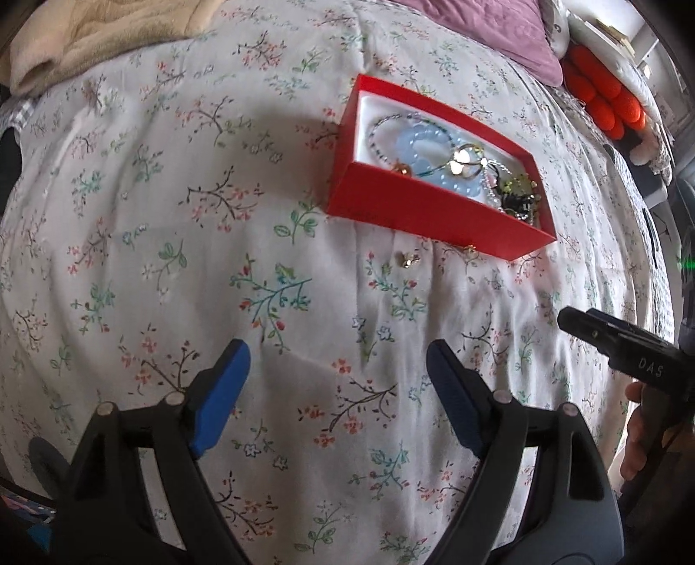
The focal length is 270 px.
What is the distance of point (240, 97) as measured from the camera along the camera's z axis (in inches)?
7.37

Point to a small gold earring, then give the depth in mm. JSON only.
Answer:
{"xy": [407, 259], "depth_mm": 180}

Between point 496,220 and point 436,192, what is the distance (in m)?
0.054

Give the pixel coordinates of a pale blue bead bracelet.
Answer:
[428, 152]

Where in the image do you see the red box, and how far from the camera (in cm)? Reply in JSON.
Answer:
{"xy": [439, 217], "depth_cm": 16.6}

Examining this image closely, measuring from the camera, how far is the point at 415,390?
0.157 meters

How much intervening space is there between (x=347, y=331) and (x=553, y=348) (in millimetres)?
210

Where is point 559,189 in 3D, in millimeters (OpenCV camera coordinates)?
(318, -120, 268)

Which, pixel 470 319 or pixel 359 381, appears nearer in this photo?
pixel 359 381

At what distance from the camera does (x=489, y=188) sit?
18.0 cm

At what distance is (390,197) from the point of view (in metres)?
0.153

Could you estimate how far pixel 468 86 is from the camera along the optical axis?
26.1 cm

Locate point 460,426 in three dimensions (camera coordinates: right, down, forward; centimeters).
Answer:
(4.1, 5.0, 7.1)

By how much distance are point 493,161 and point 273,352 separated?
0.226m

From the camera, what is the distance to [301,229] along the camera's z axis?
16.6cm

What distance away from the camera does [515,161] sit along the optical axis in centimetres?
19.4

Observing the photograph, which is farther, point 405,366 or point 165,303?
point 405,366

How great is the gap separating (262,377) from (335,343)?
1.82 inches

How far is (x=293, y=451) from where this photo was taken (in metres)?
0.127

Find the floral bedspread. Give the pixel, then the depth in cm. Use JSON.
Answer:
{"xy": [173, 217], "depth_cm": 15.2}

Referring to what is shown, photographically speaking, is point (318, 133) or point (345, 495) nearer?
point (345, 495)
